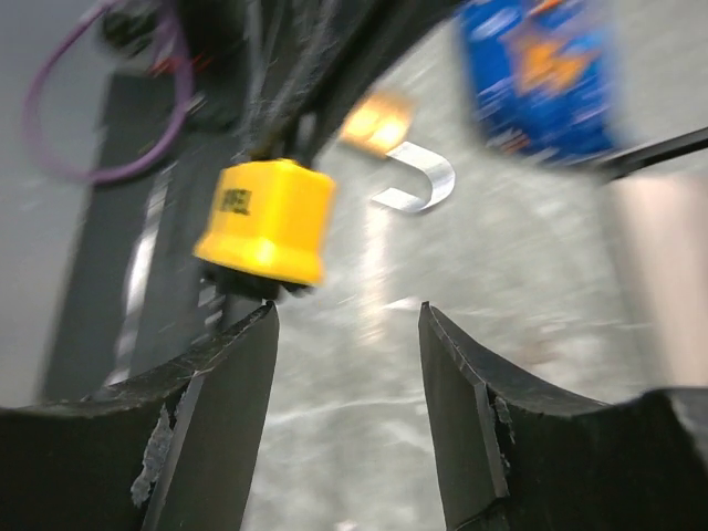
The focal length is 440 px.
<question>How far am I from the yellow padlock at pixel [267, 231], measured at the fingertips? Round it.</question>
<answer>roughly 4cm</answer>
